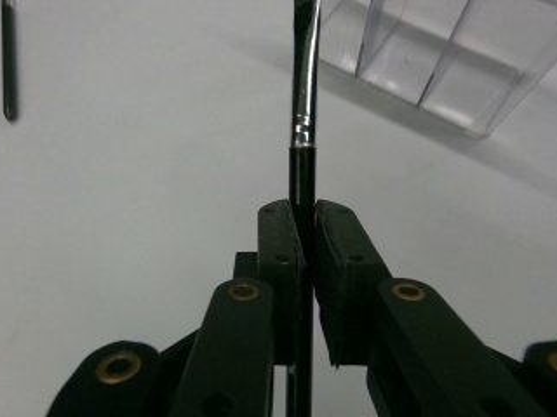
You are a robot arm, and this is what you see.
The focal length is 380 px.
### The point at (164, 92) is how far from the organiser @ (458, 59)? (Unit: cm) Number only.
16.8

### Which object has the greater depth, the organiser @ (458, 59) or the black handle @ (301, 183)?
organiser

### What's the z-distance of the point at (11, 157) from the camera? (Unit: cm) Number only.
22.6

